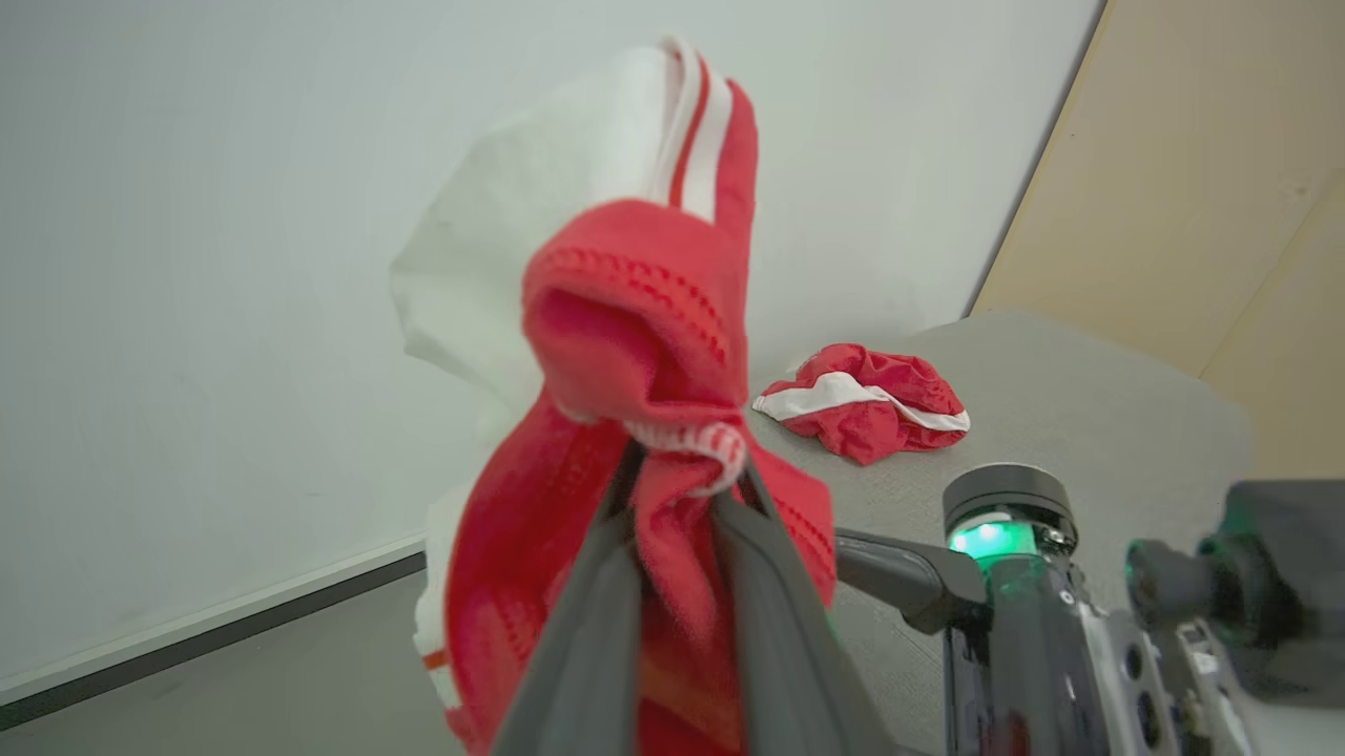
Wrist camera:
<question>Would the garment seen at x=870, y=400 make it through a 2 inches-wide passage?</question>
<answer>no</answer>
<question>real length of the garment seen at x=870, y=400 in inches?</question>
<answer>approximately 7.3 inches</answer>
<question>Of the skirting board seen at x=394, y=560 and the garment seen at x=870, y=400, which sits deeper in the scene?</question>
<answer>the skirting board</answer>
